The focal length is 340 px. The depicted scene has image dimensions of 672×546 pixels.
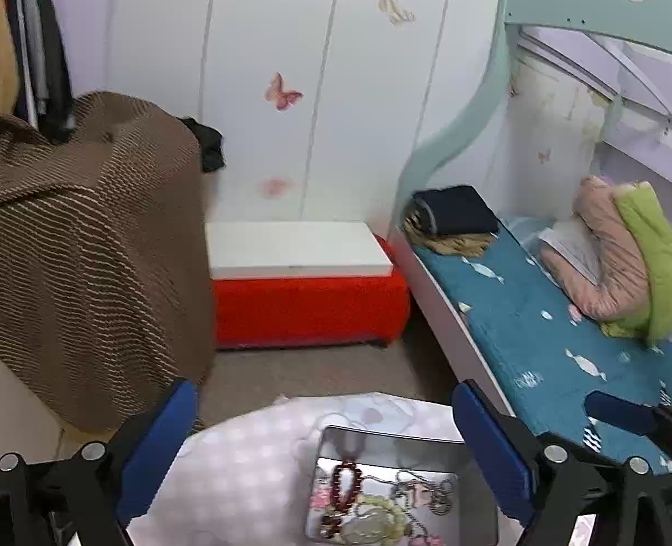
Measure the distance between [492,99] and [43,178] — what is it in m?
1.42

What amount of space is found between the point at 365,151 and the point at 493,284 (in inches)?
25.97

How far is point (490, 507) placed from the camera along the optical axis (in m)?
0.19

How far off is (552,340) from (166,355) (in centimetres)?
102.9

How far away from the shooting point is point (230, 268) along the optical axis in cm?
100.8

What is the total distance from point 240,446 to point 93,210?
0.37 metres

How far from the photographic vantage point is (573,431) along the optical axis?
61.1 centimetres

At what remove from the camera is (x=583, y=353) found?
85.4 cm

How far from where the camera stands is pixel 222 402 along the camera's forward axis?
3.373 feet

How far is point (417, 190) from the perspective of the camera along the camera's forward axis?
1.29m

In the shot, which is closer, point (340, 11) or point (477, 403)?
point (477, 403)

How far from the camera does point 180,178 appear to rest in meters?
0.65

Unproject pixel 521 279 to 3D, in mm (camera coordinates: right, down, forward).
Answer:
(688, 19, 1124)

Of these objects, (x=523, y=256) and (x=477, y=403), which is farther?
(x=523, y=256)

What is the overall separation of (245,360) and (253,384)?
0.11 meters

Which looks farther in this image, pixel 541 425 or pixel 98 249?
pixel 541 425

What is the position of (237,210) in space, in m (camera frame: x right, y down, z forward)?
(-0.367, -0.239, 1.229)

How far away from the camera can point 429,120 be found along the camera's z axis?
3.825 feet

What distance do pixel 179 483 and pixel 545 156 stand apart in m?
1.76

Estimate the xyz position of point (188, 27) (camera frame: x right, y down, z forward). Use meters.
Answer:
(-0.454, -0.787, 0.791)

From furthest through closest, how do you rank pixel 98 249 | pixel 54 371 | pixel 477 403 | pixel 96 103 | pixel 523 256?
pixel 523 256 → pixel 96 103 → pixel 54 371 → pixel 98 249 → pixel 477 403

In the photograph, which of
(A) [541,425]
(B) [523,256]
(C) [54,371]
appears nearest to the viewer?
(C) [54,371]

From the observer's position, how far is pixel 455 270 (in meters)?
1.10
